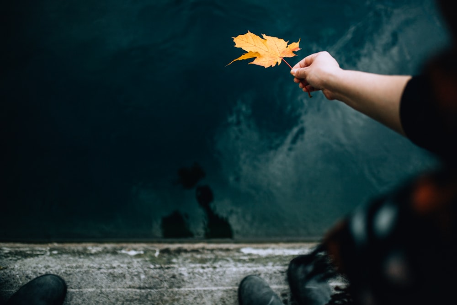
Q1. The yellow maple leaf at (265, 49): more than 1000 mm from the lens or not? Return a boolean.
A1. False

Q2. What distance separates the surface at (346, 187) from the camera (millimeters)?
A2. About 973 mm

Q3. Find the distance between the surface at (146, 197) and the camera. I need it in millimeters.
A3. About 944 mm

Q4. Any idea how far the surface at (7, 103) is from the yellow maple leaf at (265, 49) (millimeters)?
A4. About 876 mm

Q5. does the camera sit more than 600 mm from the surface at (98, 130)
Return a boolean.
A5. True

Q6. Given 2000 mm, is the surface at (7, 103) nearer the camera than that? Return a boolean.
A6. True

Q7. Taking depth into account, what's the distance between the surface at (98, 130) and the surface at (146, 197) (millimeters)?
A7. About 280 mm

